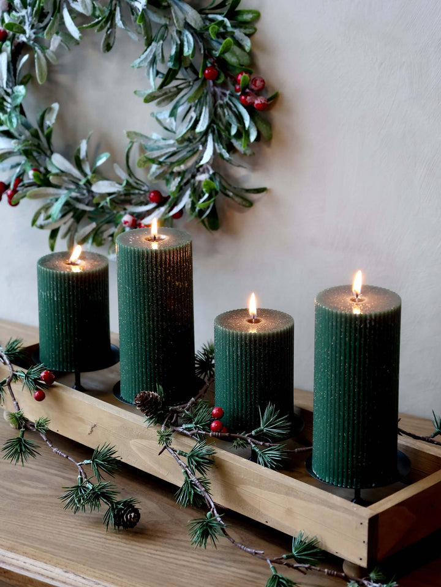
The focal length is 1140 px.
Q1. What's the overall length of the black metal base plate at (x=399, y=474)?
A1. My estimate is 8.2 cm.

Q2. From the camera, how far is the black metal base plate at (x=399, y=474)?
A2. It's 92.0 cm away.

